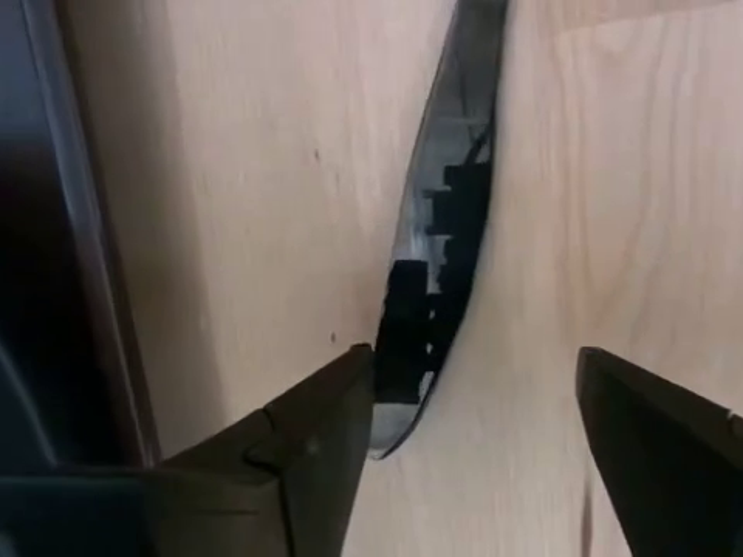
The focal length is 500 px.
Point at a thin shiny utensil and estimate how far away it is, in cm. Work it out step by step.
Position in the image: (440, 246)
Edge pixels: (397, 221), (481, 237)
Apparent span = sqrt((481 - 397)**2 + (237 - 221)**2) = 86 px
True span ~ 2.1 cm
Distance = focal length * true span / apparent span = 500 * 2.1 / 86 = 12.2 cm
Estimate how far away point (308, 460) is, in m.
0.067
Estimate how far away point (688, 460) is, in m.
0.066
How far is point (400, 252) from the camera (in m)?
0.126
